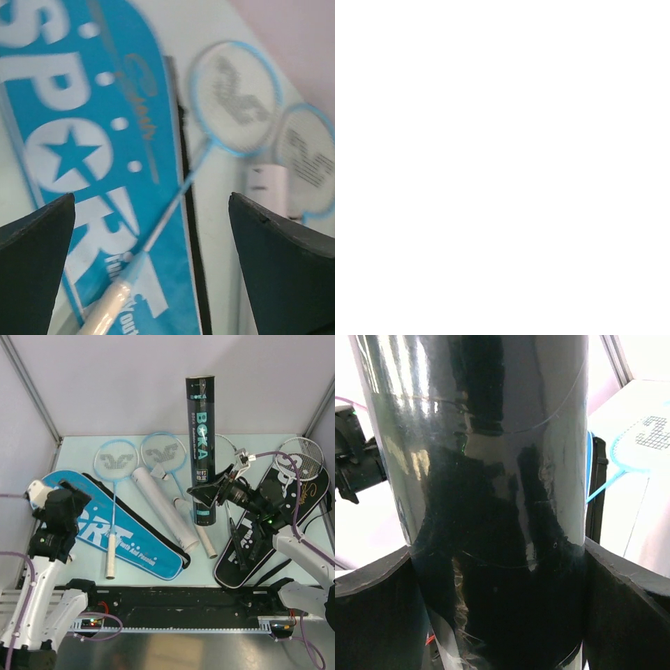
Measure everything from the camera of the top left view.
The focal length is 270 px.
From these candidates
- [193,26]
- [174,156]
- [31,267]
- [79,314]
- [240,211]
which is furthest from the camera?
[193,26]

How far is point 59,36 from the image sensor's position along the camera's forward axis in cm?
35.4

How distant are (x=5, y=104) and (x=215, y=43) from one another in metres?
0.380

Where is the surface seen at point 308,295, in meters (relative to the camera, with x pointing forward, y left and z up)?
(0.076, -0.039, -0.035)

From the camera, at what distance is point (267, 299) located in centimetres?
10.2

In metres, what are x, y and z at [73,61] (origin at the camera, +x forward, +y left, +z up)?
(0.358, 0.125, 0.141)

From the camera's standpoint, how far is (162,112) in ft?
1.331

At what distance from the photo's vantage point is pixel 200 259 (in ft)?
1.317

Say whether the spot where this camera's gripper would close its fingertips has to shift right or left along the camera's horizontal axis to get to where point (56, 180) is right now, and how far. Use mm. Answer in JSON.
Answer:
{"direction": "left", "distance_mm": 123}

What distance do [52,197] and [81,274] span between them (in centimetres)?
9.6

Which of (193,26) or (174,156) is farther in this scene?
(193,26)

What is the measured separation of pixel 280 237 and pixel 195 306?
0.327 meters

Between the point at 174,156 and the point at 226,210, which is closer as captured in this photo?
the point at 174,156

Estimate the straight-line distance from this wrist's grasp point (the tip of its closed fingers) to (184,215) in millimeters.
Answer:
252

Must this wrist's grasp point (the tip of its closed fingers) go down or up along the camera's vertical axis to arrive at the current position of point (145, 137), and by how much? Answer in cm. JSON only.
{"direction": "up", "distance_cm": 6.1}

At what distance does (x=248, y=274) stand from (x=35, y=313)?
88mm

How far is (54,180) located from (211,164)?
24.4 centimetres

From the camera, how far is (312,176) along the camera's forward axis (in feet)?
1.849

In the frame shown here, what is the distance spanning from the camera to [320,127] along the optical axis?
61.4 cm

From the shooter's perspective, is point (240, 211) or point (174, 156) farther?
point (174, 156)

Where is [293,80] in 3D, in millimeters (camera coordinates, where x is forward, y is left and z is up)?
(600, -272, 188)

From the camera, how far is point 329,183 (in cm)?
58.8

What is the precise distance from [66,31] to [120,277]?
1.072ft

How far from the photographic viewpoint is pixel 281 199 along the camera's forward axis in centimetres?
42.4

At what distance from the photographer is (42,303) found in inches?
4.07

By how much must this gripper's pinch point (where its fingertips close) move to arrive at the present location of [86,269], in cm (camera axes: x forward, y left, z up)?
(16.6, 8.6, -10.1)

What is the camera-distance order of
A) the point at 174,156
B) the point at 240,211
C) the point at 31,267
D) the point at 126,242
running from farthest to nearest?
1. the point at 174,156
2. the point at 126,242
3. the point at 240,211
4. the point at 31,267
